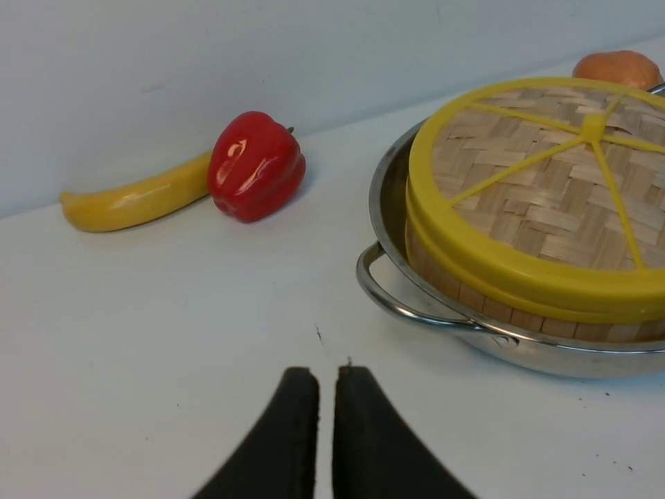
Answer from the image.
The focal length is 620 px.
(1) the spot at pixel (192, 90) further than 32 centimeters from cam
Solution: Yes
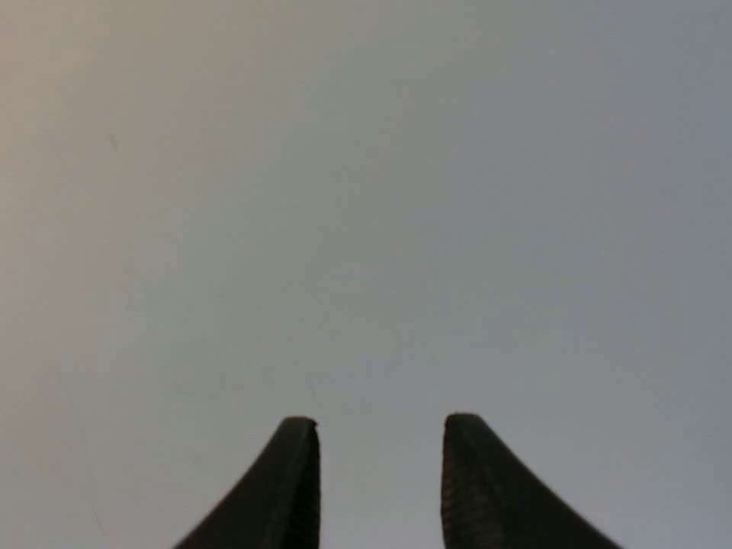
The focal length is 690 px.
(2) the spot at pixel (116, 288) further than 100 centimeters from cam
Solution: No
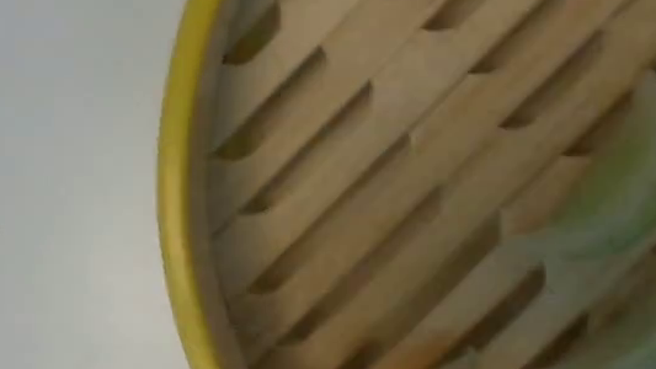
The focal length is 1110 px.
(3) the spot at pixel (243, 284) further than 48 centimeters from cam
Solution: No
